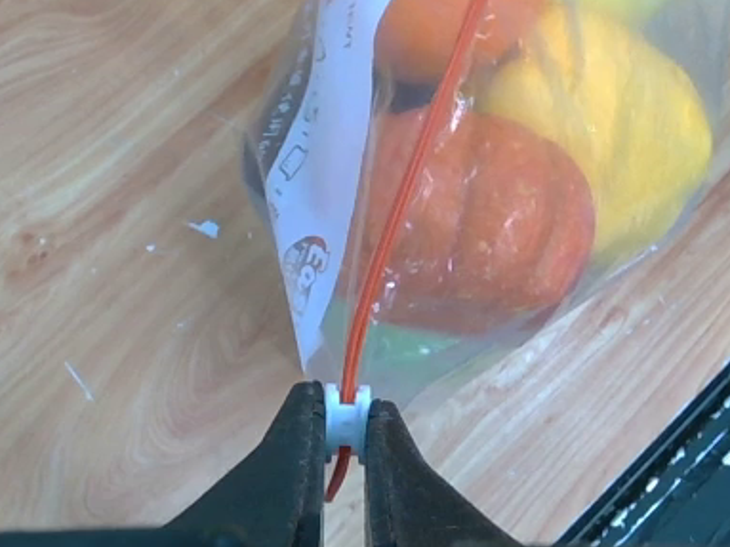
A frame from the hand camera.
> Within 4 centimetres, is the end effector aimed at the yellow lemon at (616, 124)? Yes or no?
no
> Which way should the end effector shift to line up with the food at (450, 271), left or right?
right
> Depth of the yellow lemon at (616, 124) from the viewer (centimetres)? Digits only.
21.4
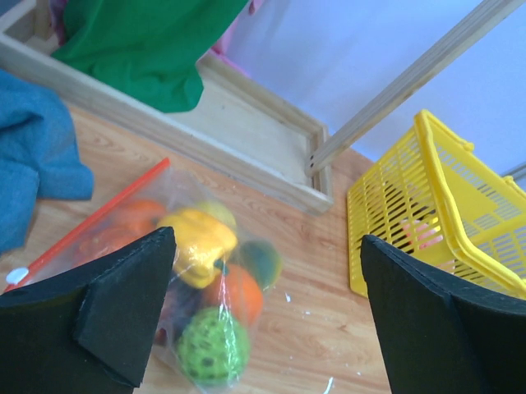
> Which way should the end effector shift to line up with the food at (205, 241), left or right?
left
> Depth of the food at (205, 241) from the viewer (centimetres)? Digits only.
32.9
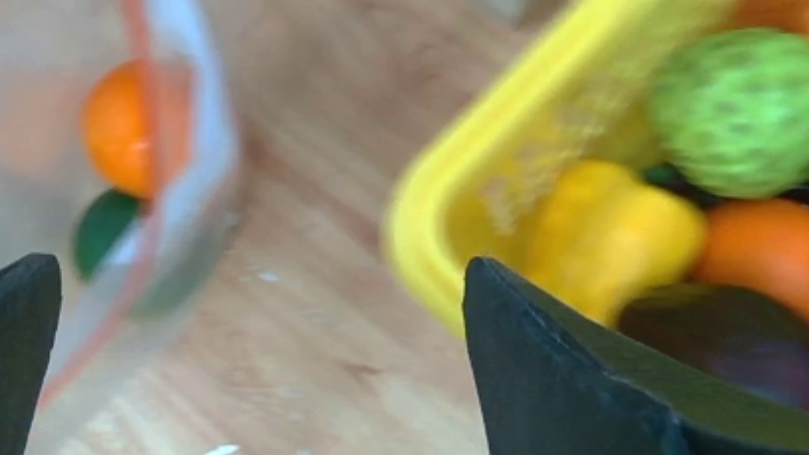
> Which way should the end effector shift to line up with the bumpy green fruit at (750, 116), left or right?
right
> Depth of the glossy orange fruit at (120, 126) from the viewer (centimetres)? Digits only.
39.3
